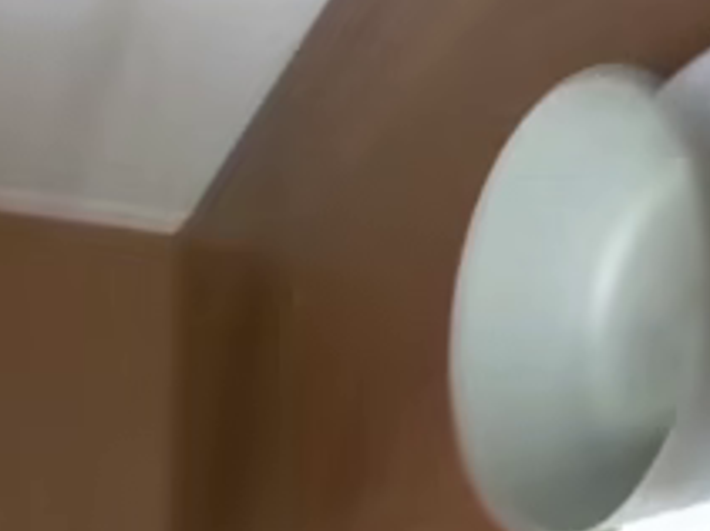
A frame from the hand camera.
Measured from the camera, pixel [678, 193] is 303 millimetres away.
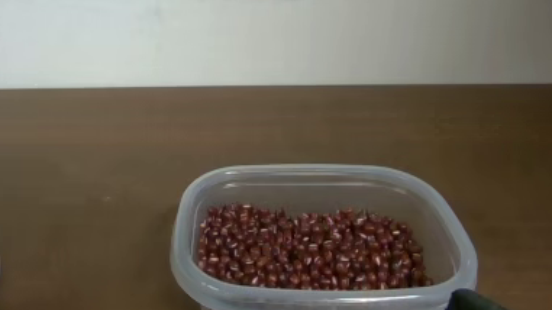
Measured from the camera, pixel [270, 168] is 320 millimetres away.
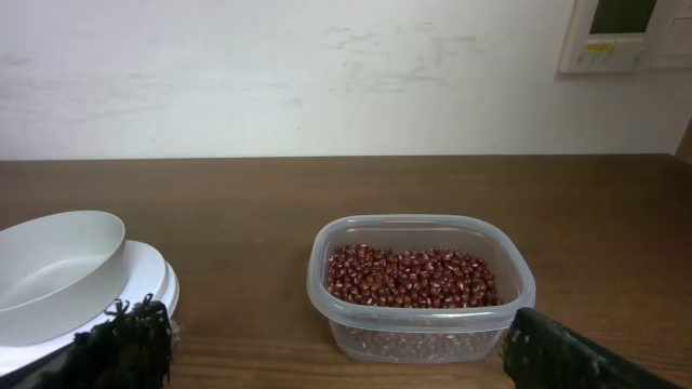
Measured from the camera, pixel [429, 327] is 222 millimetres away.
